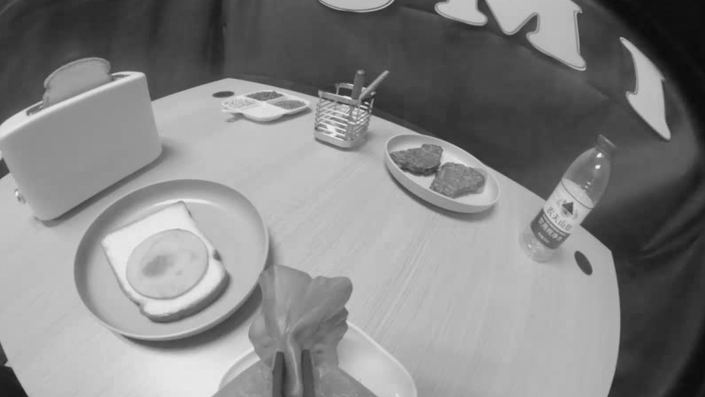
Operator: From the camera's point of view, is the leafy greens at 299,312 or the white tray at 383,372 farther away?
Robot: the white tray
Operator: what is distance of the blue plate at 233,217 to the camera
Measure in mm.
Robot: around 300 mm
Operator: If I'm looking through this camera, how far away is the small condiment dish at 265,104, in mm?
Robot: around 573 mm
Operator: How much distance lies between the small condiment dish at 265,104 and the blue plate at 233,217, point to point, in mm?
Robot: around 379 mm
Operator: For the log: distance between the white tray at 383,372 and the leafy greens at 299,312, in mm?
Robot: around 132 mm
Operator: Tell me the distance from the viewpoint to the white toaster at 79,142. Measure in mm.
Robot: around 230 mm
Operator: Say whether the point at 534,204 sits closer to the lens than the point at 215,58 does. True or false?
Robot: true
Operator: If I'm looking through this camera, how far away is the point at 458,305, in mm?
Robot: around 286 mm
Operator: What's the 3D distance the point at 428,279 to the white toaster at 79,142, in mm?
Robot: around 461 mm
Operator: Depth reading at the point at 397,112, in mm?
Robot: around 736 mm
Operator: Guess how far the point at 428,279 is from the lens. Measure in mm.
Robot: around 307 mm
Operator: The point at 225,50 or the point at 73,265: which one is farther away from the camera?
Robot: the point at 225,50
